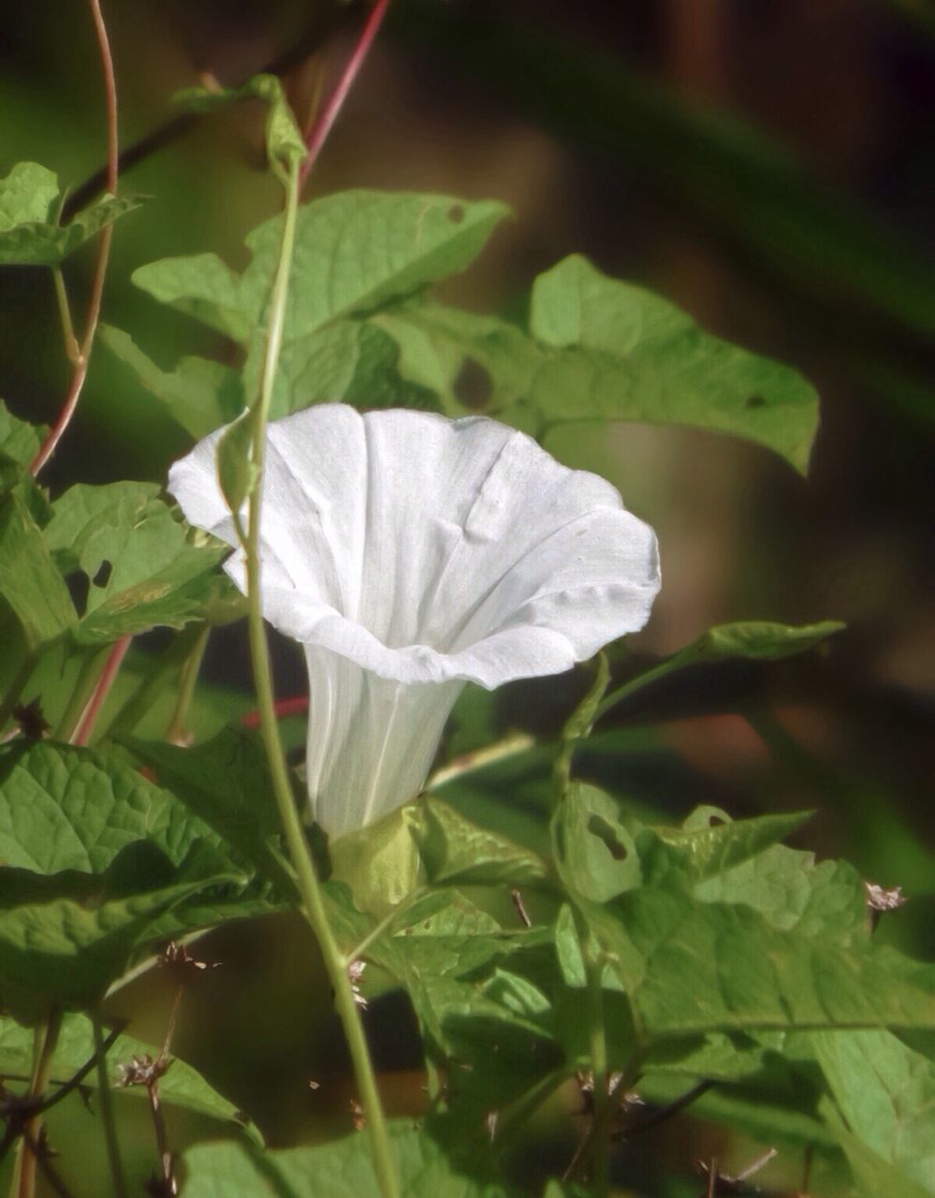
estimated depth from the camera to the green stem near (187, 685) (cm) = 22.4
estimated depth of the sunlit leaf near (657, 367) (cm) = 22.8
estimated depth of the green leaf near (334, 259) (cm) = 24.0
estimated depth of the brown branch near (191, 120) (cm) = 25.0
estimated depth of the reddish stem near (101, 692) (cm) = 23.1
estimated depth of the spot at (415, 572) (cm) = 22.2
